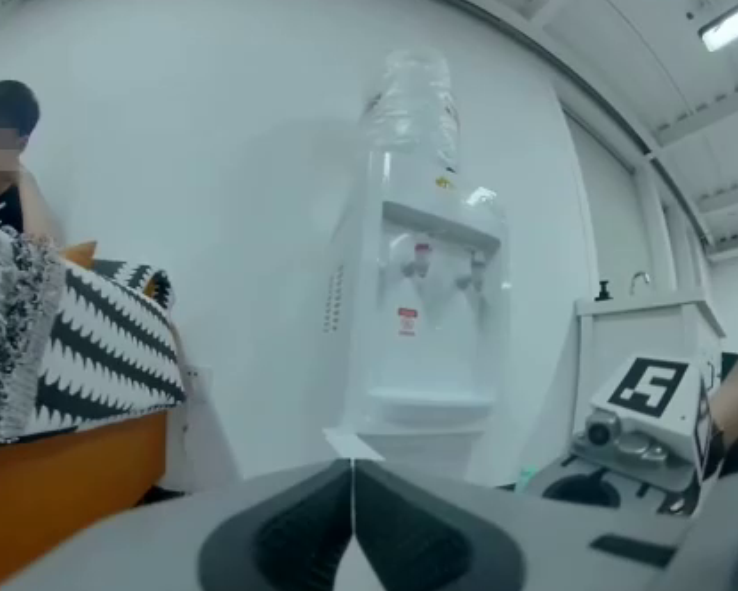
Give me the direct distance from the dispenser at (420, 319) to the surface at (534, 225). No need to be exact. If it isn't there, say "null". 0.87 metres
